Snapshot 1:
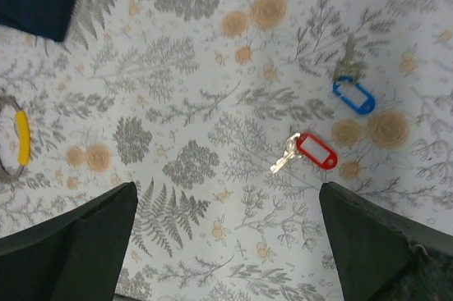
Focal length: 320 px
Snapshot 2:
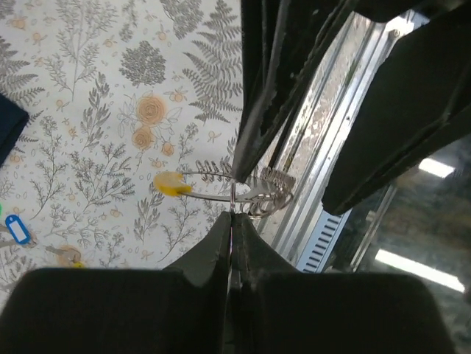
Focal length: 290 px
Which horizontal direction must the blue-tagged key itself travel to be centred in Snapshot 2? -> right
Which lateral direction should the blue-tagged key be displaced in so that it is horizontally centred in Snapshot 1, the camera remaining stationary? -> left
